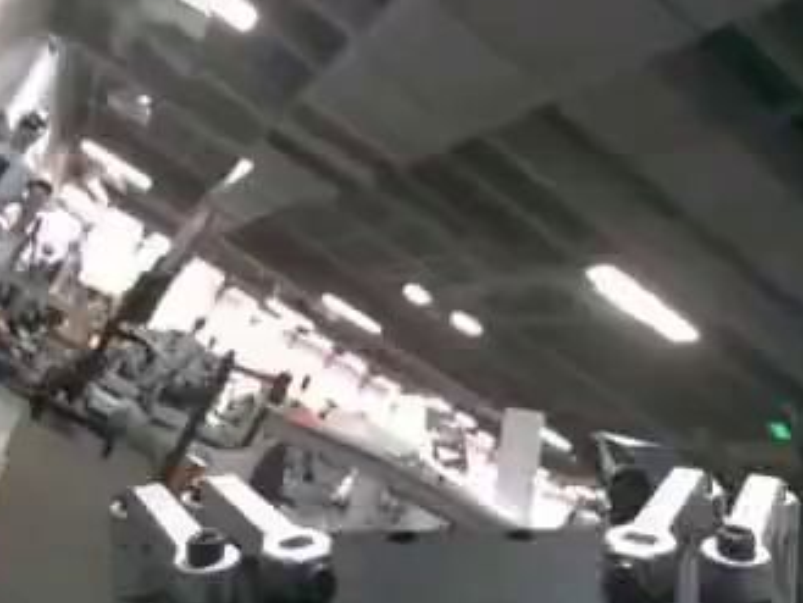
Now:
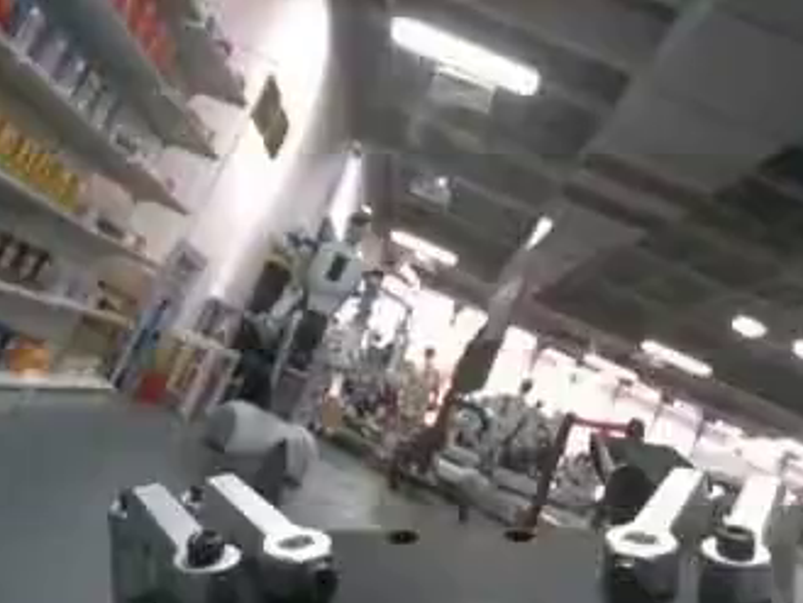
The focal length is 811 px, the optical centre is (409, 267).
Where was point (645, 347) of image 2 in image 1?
[325, 300]
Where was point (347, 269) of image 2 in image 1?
[7, 175]
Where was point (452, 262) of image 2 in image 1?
[145, 185]
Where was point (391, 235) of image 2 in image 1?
[82, 145]
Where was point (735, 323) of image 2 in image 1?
[406, 289]
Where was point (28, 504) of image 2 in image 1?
out of view
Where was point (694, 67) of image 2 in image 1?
[402, 44]
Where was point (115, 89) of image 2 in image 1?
out of view
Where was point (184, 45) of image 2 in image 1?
out of view
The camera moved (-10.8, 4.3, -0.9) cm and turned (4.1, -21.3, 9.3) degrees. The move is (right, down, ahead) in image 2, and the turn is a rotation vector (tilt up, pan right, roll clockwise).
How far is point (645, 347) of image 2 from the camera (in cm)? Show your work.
In image 1: (325, 300)
Lens distortion: small
With the camera's turn undone = (325, 300) rotated by (-4.1, 21.3, -9.3) degrees = (643, 349)
Shift in x = 643 - 645 = -2 px, too small to triangulate
Depth by eye ≈ 859.6 cm
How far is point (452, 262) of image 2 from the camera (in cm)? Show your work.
In image 1: (145, 185)
Lens distortion: small
With the camera's turn undone = (145, 185) rotated by (-4.1, 21.3, -9.3) degrees = (450, 264)
Shift in x = 450 - 452 = -2 px, too small to triangulate
Depth by eye ≈ 921.3 cm
